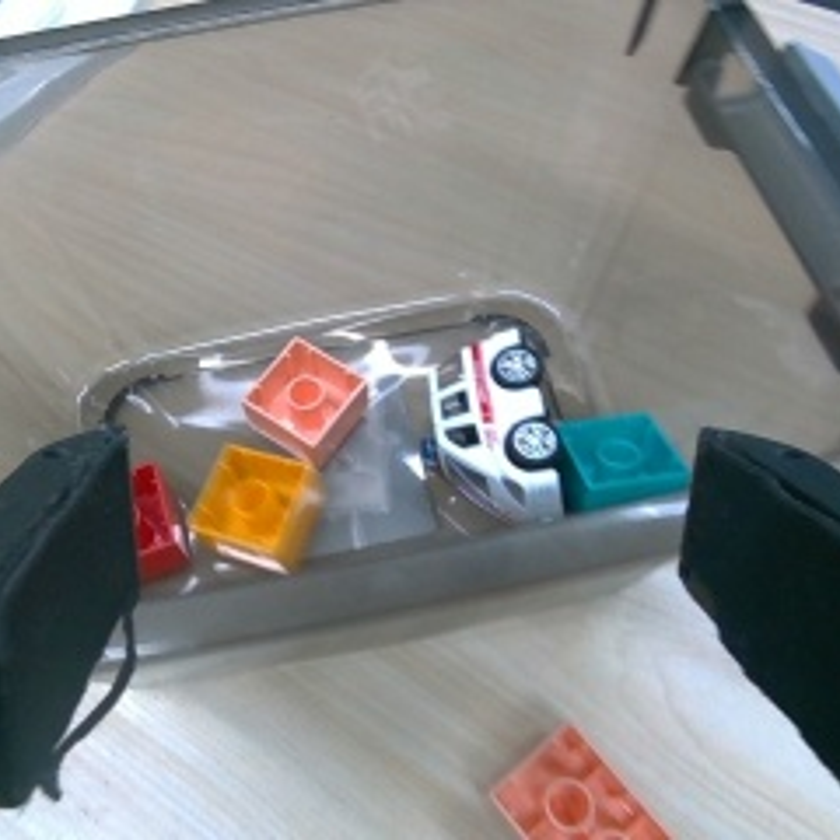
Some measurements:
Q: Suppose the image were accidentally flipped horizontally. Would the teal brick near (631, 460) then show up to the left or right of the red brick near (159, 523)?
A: left
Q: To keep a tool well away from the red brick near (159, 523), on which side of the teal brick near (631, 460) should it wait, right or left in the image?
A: right
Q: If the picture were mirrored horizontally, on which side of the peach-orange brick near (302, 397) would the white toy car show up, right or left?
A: left
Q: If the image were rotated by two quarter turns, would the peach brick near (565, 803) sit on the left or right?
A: left
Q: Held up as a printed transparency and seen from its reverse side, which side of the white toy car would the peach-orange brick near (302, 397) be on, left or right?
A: right
